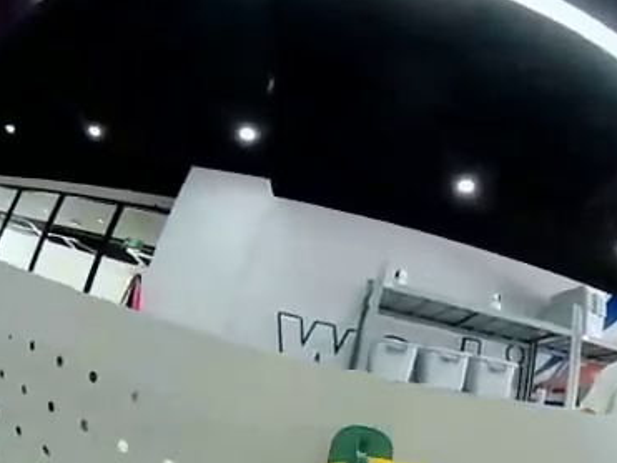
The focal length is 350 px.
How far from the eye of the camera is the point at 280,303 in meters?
2.557

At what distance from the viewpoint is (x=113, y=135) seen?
10.401ft

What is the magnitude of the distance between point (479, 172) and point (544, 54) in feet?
3.656

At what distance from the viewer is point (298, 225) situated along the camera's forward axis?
283.6 centimetres

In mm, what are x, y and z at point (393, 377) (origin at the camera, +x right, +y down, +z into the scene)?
(487, 837, 1870)

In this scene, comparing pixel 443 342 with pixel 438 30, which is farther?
pixel 443 342

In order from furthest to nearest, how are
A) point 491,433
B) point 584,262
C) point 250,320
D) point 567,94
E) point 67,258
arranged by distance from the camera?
point 67,258
point 584,262
point 250,320
point 567,94
point 491,433

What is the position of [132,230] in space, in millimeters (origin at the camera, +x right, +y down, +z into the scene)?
(-1871, -81, 3413)

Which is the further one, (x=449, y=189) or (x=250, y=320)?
(x=449, y=189)

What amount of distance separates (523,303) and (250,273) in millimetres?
2298

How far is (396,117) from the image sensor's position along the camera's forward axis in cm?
232.6

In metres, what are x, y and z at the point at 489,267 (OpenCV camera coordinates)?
(1.549, 0.264, 2.727)

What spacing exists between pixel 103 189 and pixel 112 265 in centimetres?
110.9

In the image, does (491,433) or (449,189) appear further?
(449,189)

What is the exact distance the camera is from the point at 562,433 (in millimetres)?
119

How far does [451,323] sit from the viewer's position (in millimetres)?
2365

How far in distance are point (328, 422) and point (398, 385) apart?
1.34 inches

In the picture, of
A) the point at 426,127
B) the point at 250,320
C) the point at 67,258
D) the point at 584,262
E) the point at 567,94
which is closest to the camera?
the point at 567,94

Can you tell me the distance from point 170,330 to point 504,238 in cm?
324.1

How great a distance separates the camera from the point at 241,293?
2557mm

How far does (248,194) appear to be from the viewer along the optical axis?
2.787 m

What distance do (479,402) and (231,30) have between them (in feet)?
8.195

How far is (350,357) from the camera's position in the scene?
2409 millimetres
